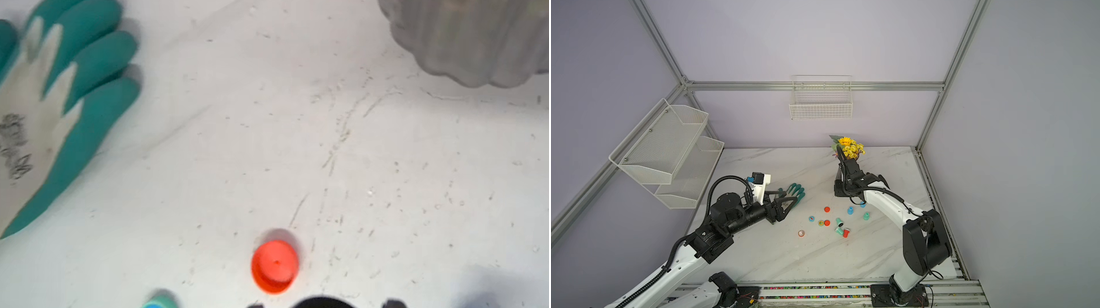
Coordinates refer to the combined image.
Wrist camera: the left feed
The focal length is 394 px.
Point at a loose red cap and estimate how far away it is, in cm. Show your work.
Position in the image: (274, 266)
Edge pixels: (259, 287), (290, 245)
Apparent size = √((290 - 259)² + (287 - 245)²) = 52 px
Physical size ≈ 2.9 cm
Depth = focal length · physical size / apparent size = 394 · 2.9 / 52 = 22.0 cm
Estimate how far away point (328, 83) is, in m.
0.228
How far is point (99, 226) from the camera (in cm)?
25.9
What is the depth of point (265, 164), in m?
0.233
